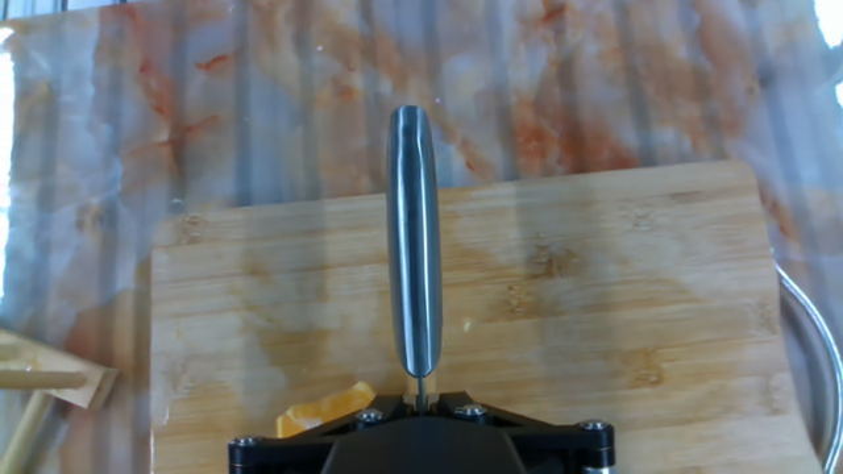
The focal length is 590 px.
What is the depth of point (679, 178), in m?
0.33
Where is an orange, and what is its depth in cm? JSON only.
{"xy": [306, 415], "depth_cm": 29.1}
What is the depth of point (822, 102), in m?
0.35
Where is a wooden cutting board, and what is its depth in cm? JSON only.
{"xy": [610, 277], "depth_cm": 31.6}
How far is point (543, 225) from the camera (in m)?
0.32
